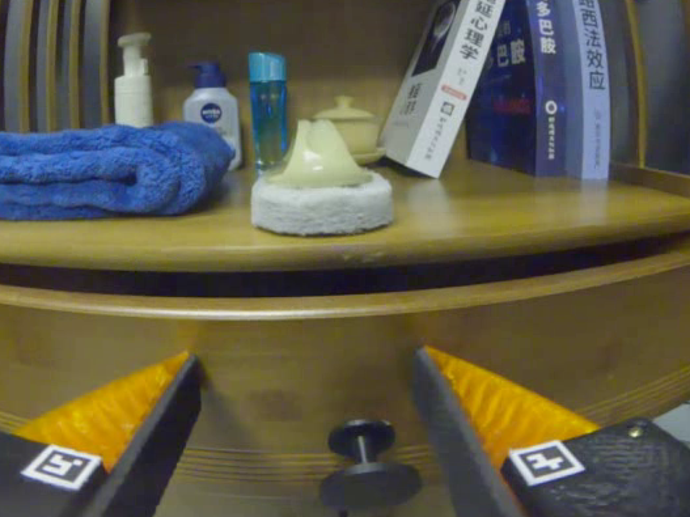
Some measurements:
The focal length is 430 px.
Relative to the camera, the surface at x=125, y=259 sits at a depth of 18.4 cm.
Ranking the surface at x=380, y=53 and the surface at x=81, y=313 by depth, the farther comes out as the surface at x=380, y=53.
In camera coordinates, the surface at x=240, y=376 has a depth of 15.8 cm.
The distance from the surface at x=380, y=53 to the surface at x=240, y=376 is 47.8 cm.
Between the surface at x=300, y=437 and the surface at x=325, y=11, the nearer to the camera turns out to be the surface at x=300, y=437.
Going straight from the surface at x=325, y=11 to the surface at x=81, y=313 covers 49.1 cm.
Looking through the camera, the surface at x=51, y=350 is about 15.3 cm away.
